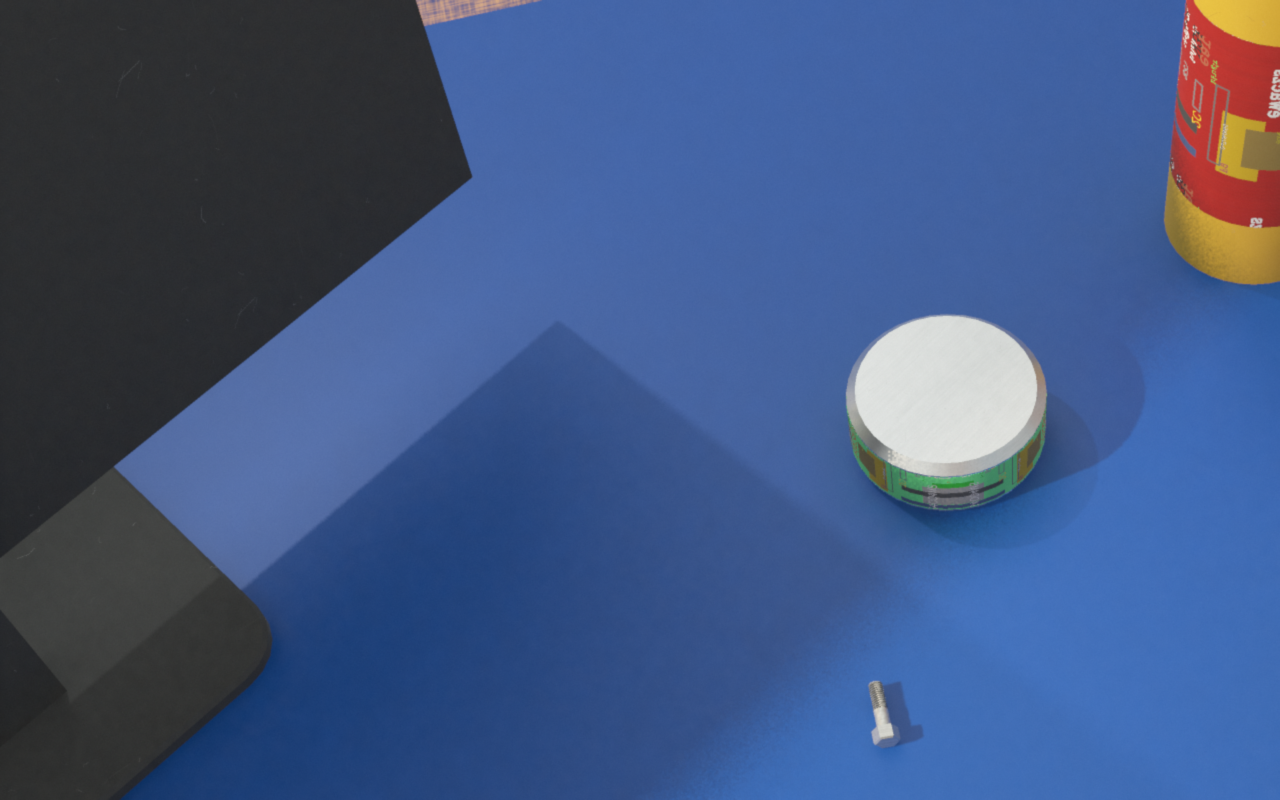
camera-to-bolt at (882, 718) distance: 80.2 cm
camera-to-can at (947, 412) distance: 84.8 cm
camera-to-point at (1245, 235) distance: 88.0 cm
camera-to-point at (1041, 525) distance: 85.1 cm
